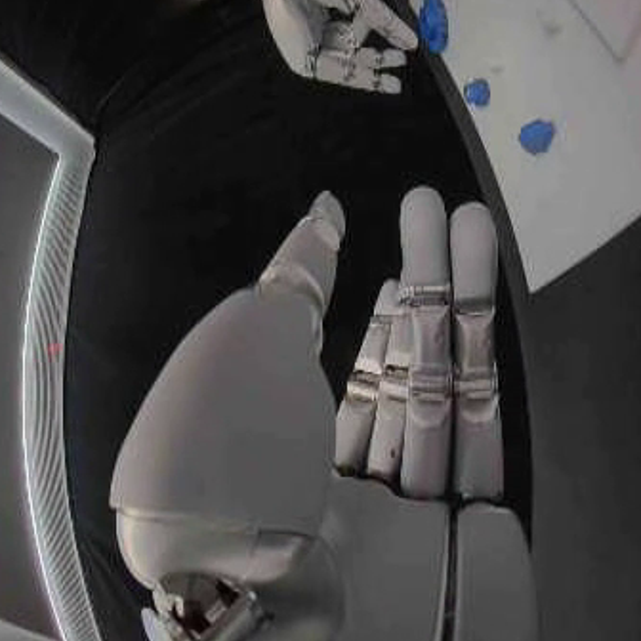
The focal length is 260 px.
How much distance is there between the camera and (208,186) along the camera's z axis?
0.868m

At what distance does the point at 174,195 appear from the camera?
0.911 m

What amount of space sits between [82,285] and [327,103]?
4.460ft

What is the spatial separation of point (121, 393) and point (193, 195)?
0.688 metres

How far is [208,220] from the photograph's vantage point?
83.8 cm

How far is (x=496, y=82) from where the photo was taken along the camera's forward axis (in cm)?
16.5

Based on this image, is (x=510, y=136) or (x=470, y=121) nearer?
(x=510, y=136)

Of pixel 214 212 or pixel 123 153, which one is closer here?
pixel 214 212

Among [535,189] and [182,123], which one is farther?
[182,123]

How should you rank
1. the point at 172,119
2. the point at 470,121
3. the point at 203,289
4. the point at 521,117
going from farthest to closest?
the point at 172,119
the point at 203,289
the point at 470,121
the point at 521,117

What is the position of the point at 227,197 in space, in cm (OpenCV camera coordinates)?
(-32.1, -34.6, 83.2)

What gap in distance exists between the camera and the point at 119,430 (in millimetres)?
799

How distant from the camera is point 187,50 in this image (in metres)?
1.086

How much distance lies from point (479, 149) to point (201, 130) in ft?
3.651

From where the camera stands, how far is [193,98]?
1.012 m

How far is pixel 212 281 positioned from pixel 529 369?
818 mm

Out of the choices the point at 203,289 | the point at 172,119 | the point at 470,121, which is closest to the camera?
the point at 470,121

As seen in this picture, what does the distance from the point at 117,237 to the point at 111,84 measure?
101.3 cm

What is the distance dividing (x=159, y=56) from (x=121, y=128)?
17.38 inches

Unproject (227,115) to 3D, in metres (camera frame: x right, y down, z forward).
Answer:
(-0.381, -0.689, 0.915)

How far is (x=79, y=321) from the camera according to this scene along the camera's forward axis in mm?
965

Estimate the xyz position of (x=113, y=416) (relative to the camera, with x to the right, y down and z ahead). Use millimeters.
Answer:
(-833, 312, 815)

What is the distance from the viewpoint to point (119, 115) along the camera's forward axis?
1.231 meters
